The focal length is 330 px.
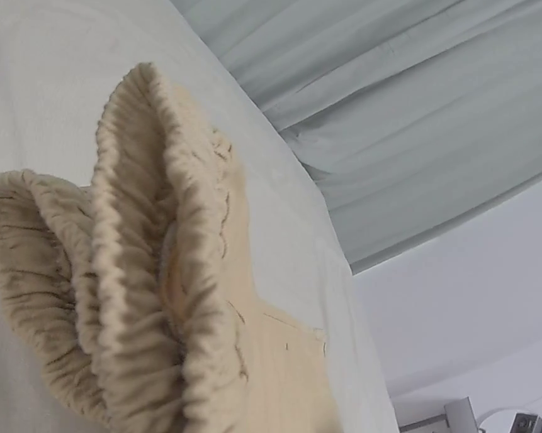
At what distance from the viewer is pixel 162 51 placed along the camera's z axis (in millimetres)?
525

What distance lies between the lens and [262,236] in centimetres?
49.0

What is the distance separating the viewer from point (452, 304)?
6.500 feet

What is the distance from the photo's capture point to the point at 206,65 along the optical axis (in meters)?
0.81

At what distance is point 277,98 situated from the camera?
1.31m

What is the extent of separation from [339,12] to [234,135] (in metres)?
0.80

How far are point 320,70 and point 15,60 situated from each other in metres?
1.24

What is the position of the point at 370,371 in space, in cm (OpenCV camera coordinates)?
(28.4, 40.1, 83.2)

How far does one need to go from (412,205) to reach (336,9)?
118.2 centimetres

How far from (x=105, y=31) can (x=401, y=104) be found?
4.365ft

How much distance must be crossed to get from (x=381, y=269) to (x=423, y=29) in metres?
1.50

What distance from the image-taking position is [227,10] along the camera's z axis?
1.01 meters

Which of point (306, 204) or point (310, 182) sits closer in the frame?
point (306, 204)

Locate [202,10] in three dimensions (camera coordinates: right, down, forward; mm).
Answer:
(-185, -682, 982)

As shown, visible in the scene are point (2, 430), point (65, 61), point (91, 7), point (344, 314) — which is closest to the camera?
point (2, 430)

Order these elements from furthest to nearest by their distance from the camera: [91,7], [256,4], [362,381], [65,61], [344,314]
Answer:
[256,4]
[344,314]
[362,381]
[91,7]
[65,61]

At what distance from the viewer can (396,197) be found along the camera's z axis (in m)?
1.85

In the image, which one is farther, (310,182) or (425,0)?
(310,182)

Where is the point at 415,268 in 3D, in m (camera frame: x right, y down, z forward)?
(0.952, 0.316, 2.137)

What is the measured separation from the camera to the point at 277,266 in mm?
489

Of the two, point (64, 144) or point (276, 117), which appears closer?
point (64, 144)

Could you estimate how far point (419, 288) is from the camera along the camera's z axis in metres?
2.08

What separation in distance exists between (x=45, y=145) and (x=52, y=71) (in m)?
0.09
